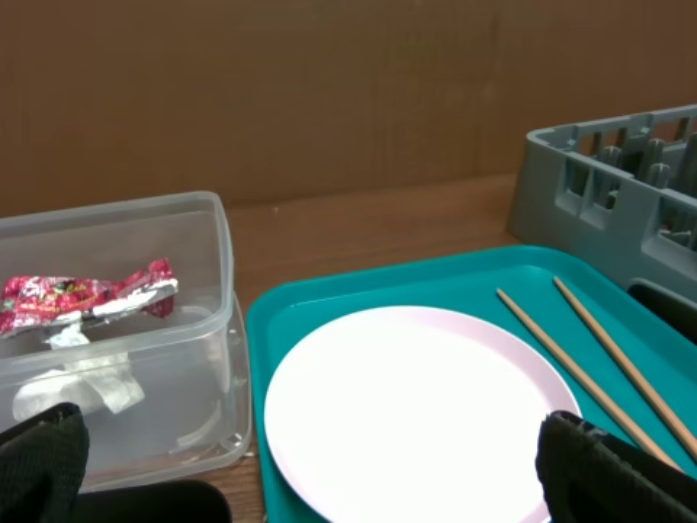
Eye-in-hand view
Q: how should the end effector move to reach the chopstick at (693, 445), relative to itself
A: Right by 215mm / down by 138mm / forward by 123mm
Q: Estimate the left/right move needed to align the gripper with the plate at (411, 398).
A: Right by 63mm
Q: How far is the plate at (411, 398) beyond where the jaws currently end, along the gripper axis?
A: ~168mm
